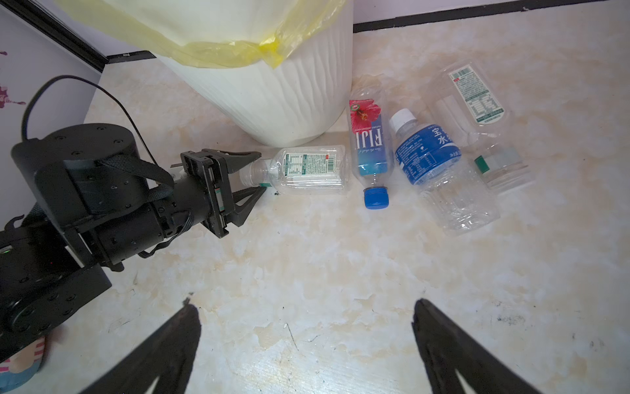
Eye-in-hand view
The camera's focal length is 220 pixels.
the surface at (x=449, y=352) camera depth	7 centimetres
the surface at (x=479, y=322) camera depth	26 centimetres
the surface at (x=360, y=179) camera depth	31 centimetres
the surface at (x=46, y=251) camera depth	18 centimetres
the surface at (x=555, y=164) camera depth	28 centimetres
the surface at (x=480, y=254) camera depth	27 centimetres
